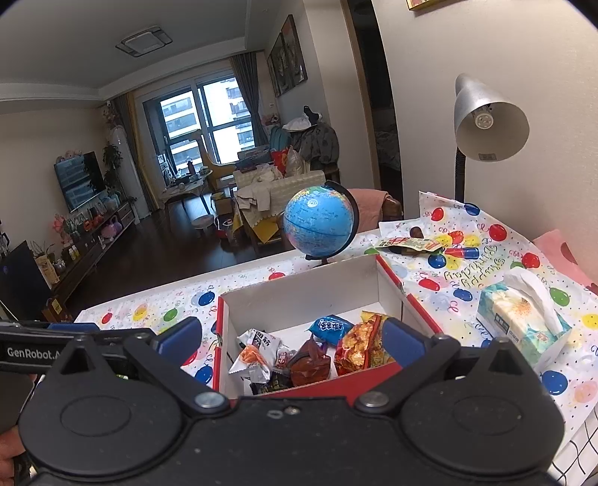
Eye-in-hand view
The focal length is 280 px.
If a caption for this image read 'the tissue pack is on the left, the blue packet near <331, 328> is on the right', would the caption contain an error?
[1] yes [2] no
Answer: [1] yes
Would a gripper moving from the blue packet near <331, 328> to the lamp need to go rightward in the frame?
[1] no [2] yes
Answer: [2] yes
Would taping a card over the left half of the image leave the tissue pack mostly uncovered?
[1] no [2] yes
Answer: [2] yes
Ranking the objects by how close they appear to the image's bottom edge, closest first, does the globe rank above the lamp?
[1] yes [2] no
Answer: [1] yes
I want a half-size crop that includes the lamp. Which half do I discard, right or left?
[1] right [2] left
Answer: [2] left
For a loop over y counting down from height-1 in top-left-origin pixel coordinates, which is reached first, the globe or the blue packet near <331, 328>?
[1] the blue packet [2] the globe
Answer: [1] the blue packet
